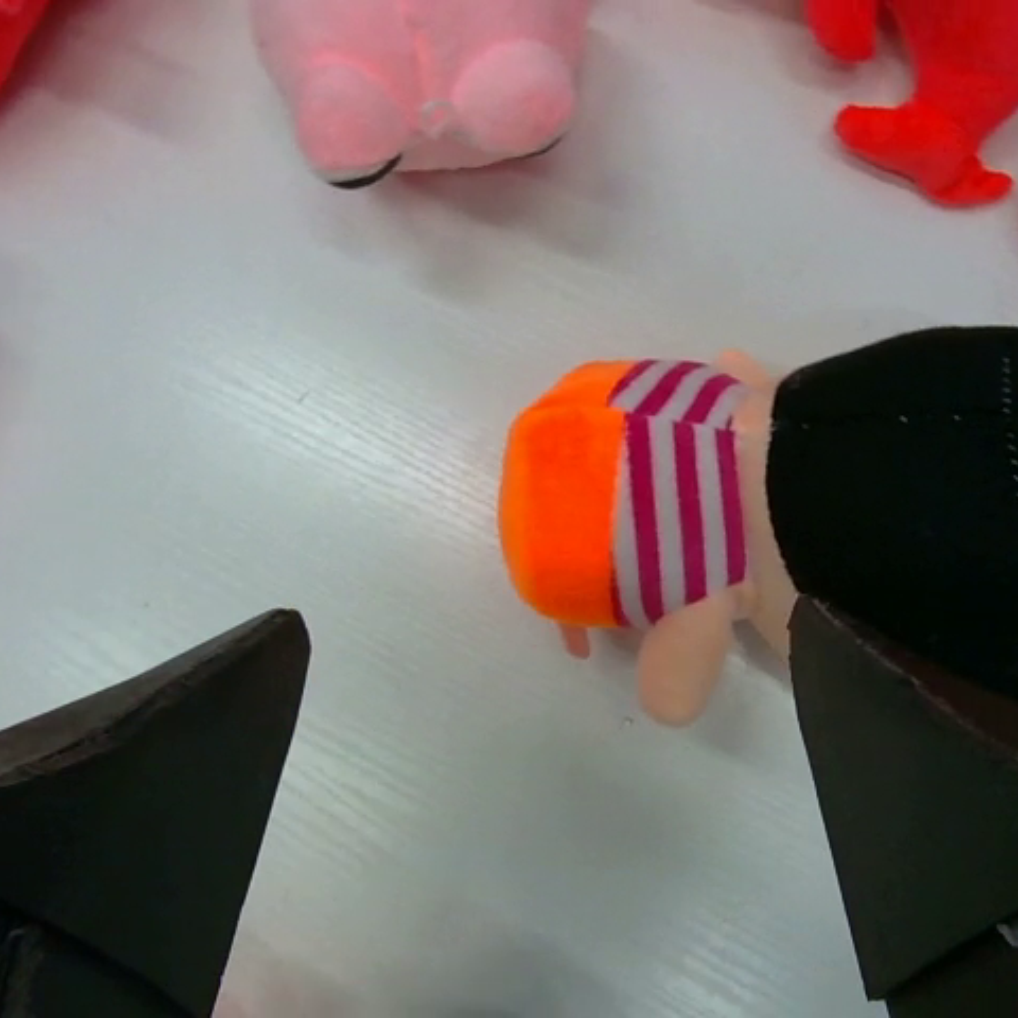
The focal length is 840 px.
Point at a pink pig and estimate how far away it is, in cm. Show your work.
Location: (389, 83)
Opposite edges: (283, 94), (575, 94)
Span in the image = 575 - 283 = 292 px
True span ≈ 9.1 cm
Depth = focal length × true span / span in the image = 840 × 9.1 / 292 = 26.2 cm
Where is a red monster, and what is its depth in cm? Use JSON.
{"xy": [983, 54], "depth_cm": 26.8}
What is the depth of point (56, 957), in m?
0.078
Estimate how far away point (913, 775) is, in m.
0.095
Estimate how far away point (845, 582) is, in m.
0.201
